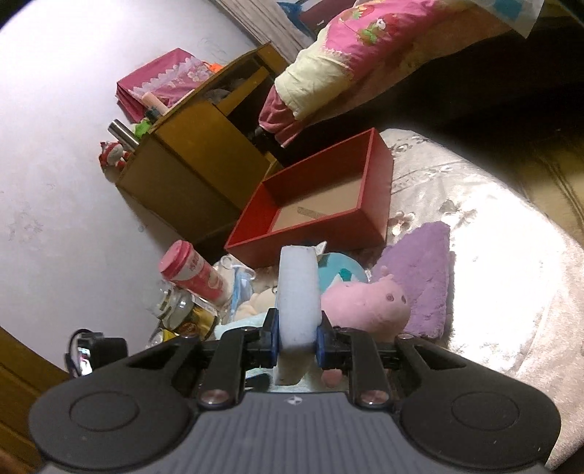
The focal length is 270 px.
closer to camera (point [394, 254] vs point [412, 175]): point [394, 254]
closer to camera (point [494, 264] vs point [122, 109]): point [494, 264]
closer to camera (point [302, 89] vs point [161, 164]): point [302, 89]
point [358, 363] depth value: 7.2 centimetres
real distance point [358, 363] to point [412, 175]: 35.9 centimetres
